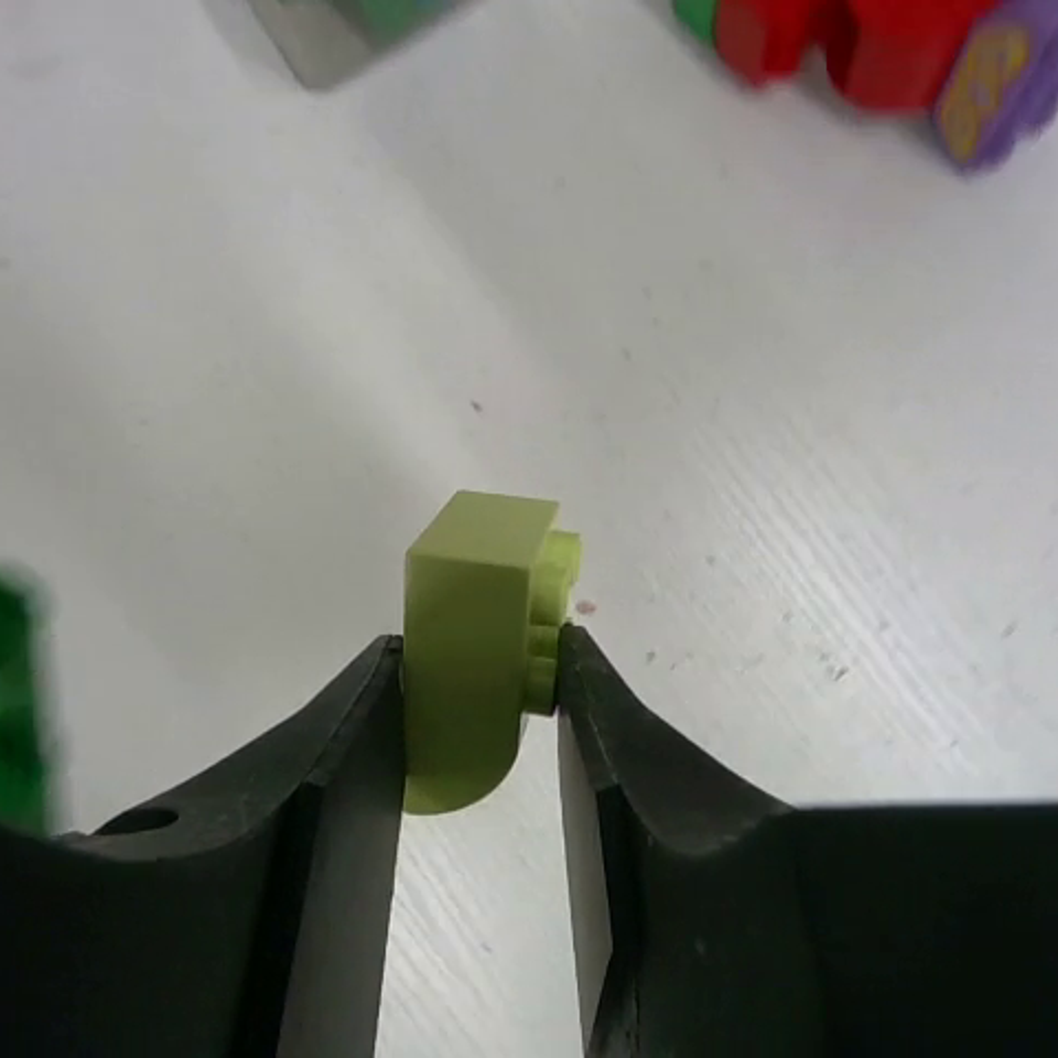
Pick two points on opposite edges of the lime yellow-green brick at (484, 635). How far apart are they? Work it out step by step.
Actual size ~ 5.2 cm
Edge pixels: (468, 804), (499, 495)
Apparent size = sqrt((499 - 468)**2 + (804 - 495)**2) = 311 px
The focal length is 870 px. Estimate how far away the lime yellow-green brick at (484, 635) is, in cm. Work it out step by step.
Distance from the camera = focal length * actual size / apparent size = 870 * 5.2 / 311 = 14.5 cm
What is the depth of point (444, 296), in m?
0.272
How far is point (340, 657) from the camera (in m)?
0.274
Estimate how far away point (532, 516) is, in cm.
14.7
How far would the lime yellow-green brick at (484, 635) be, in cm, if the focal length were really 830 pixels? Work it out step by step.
Distance from the camera = focal length * actual size / apparent size = 830 * 5.2 / 311 = 13.9 cm
